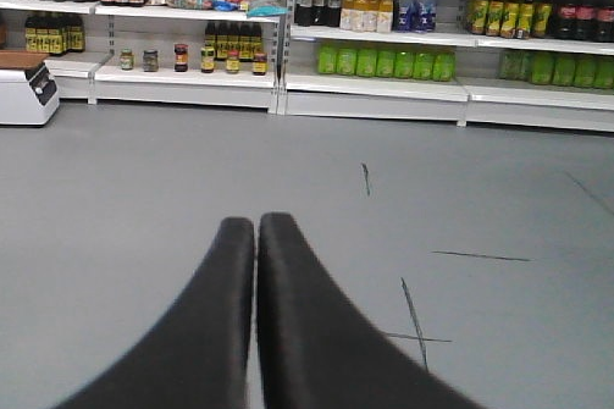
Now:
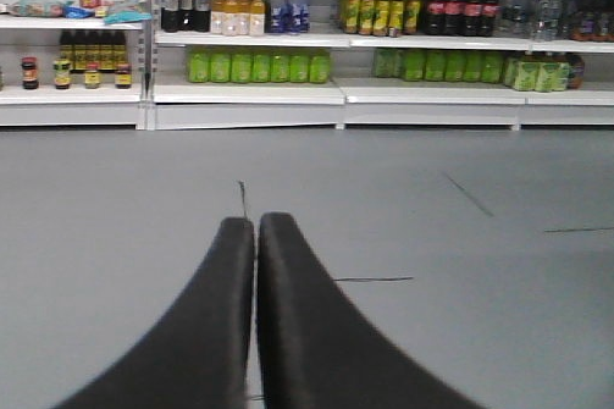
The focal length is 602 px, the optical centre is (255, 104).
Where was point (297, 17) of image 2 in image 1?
[424, 16]
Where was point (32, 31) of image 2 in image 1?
[183, 21]
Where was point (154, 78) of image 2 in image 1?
[285, 68]
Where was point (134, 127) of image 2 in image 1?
[267, 111]
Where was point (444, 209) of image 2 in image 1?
[564, 204]
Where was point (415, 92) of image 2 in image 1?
[542, 94]
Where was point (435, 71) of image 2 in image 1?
[563, 75]
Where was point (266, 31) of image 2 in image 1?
[393, 28]
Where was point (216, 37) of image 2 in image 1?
[345, 32]
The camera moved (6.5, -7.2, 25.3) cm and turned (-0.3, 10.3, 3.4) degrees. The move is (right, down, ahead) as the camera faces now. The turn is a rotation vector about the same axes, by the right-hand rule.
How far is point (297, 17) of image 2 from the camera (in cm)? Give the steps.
Match in image 1: (424, 16)
Lens distortion: small
Corrected for the turn = (424, 16) rotated by (0.3, -10.3, -3.4) degrees = (306, 9)
Shift in x = 306 − 297 = 9 px, too small to triangulate
Estimated depth ≈ 280.5 cm
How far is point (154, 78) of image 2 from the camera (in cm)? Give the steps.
Match in image 1: (285, 68)
Lens distortion: small
Corrected for the turn = (285, 68) rotated by (0.3, -10.3, -3.4) degrees = (174, 66)
Shift in x = 174 − 154 = 20 px
Pixels from centre = 174 − 255 = -81 px
Depth = (focal length × move right − pixels from centre × move ahead) ÷ shift = (602 × 6.5 − (-81) × 25.3) ÷ 20 = (3913 − (-2049.3)) ÷ 20 = 5962.3 ÷ 20 = 298.1 cm
